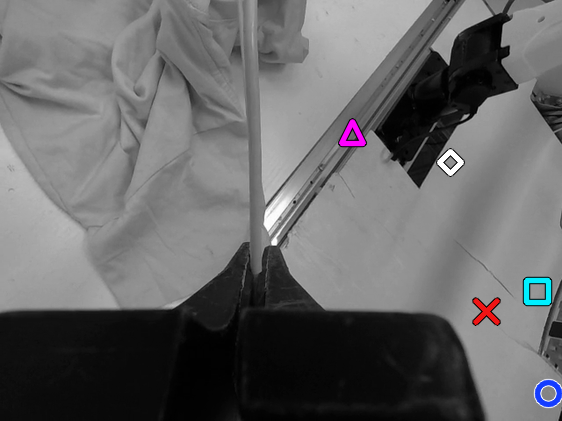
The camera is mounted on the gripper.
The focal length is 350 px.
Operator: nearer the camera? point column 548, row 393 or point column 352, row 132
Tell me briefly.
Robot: Point column 352, row 132, it seems.
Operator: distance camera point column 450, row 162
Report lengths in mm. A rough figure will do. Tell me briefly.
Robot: Roughly 556 mm.
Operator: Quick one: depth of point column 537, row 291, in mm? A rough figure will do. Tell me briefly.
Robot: Around 615 mm.
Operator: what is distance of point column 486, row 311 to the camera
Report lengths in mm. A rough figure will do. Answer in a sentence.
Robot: It's about 553 mm away.
